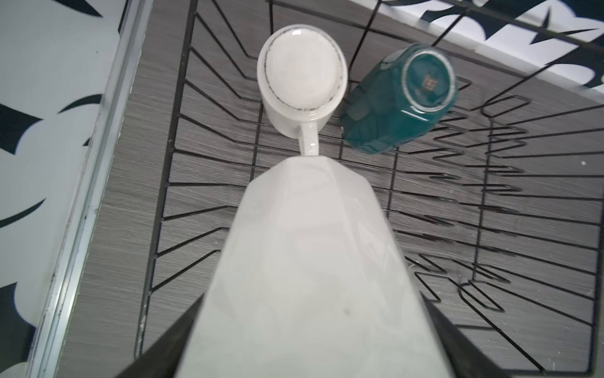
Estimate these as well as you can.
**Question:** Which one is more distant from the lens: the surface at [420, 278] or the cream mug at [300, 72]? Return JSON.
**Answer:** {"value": "surface at [420, 278]"}

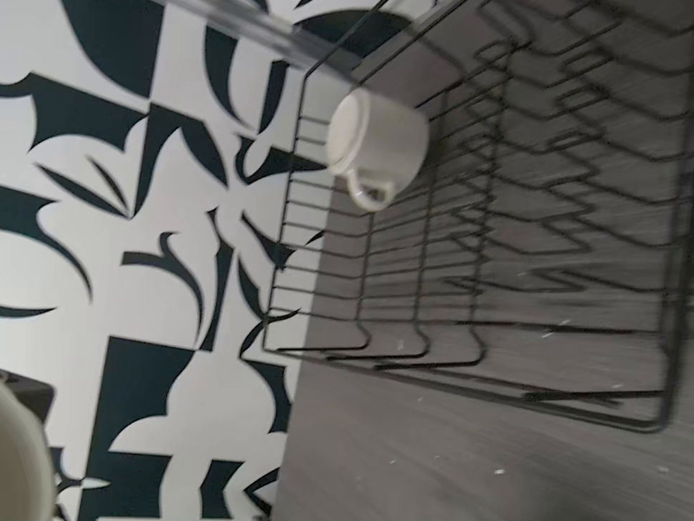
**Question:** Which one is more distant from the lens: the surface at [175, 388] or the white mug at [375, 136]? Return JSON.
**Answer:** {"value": "surface at [175, 388]"}

